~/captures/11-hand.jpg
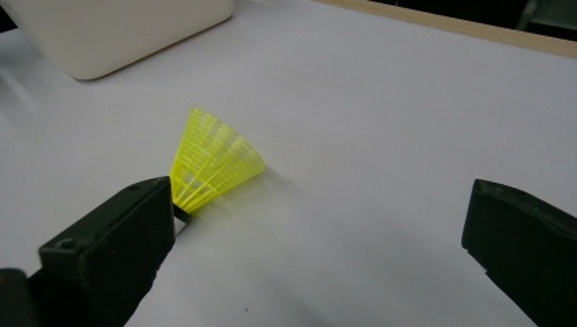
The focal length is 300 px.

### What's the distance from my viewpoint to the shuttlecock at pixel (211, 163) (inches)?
7.2 inches.

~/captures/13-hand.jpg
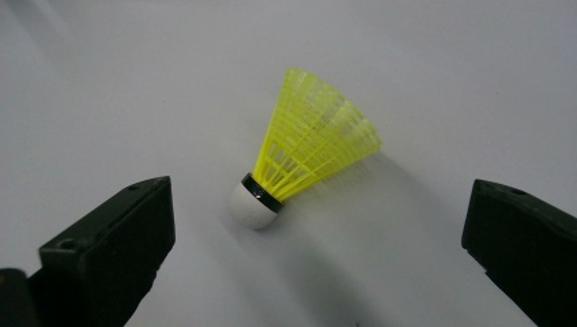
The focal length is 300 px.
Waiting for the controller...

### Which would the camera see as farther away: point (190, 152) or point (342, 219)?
Point (190, 152).

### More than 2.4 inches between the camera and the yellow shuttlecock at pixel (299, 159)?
Yes.

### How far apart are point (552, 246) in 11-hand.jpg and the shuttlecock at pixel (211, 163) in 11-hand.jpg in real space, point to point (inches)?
6.3 inches.

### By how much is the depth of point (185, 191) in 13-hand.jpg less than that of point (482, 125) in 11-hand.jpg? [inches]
2.1 inches.

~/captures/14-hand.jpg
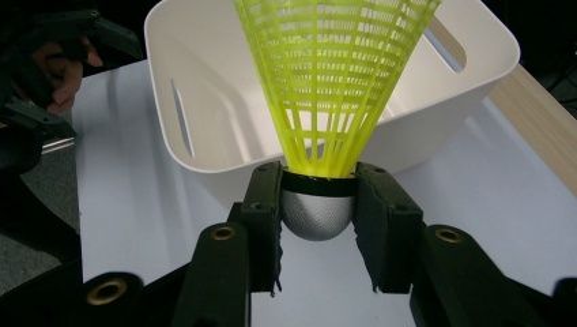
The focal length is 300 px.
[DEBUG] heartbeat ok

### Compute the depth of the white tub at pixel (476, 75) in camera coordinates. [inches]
9.9 inches.

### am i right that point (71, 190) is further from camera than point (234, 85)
Yes.

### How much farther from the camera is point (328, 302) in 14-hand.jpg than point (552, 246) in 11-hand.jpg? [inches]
8.4 inches.

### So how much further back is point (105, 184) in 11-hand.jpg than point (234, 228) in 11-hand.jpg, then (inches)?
1.5 inches.

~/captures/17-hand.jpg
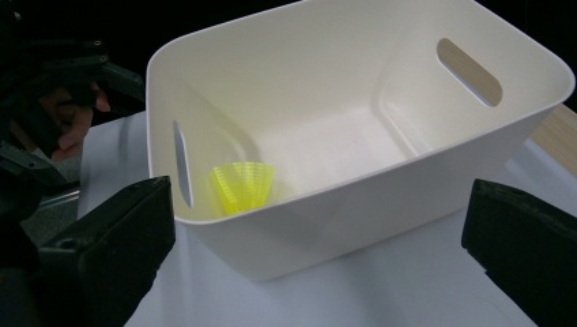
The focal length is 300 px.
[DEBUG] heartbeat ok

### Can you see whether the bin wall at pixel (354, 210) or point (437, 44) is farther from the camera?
Point (437, 44).

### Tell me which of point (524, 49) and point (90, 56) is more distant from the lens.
Point (90, 56).

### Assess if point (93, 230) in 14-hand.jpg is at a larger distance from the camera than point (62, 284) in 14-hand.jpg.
No.

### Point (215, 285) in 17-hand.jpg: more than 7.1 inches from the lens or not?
Yes.

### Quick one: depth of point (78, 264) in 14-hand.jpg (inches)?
18.6 inches.

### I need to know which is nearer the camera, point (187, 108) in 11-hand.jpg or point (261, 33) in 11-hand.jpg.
Point (187, 108) in 11-hand.jpg.

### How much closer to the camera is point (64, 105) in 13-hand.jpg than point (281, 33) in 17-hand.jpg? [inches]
2.3 inches.

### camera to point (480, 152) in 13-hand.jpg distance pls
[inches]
6.9 inches.

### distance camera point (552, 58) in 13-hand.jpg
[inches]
8.0 inches.

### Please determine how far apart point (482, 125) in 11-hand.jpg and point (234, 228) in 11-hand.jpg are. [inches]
8.1 inches.

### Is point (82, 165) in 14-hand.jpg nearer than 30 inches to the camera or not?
Yes.

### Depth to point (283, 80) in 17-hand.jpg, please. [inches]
12.4 inches.

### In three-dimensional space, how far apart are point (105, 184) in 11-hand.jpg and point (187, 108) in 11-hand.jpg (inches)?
4.0 inches.

